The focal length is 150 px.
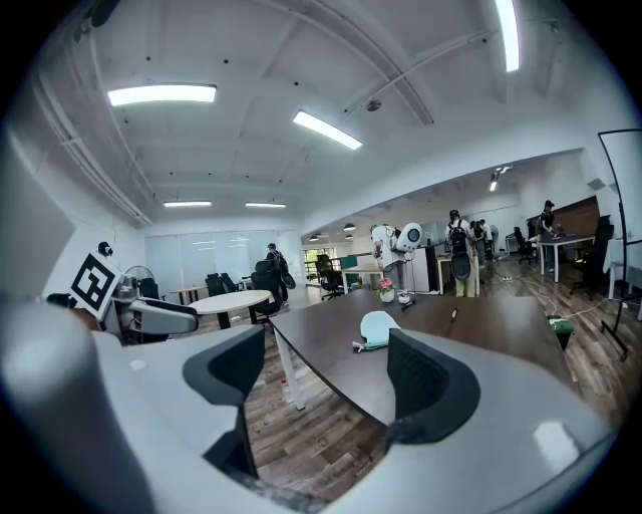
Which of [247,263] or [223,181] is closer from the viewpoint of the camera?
[223,181]

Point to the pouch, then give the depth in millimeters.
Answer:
(375,329), 514 millimeters

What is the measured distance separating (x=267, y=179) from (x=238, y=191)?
1008mm

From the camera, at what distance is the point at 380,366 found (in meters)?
0.345

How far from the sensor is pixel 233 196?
4359 millimetres

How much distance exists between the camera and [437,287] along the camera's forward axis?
248.7cm

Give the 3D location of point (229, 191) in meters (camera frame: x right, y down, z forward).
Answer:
(-2.915, -1.958, 4.017)

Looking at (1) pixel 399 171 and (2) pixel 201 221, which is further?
(2) pixel 201 221

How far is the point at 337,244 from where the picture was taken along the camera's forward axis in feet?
19.672

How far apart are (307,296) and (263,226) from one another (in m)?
2.834

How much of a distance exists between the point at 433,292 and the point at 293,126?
166.34 inches

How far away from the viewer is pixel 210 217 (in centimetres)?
399.5

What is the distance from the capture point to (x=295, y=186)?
4801 mm

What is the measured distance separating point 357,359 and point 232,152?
4.114m

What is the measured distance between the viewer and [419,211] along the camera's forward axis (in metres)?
4.588

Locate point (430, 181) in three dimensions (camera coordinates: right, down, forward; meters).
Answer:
(1.934, -1.337, 2.256)

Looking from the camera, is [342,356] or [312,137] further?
[312,137]

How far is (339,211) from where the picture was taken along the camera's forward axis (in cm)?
417.8
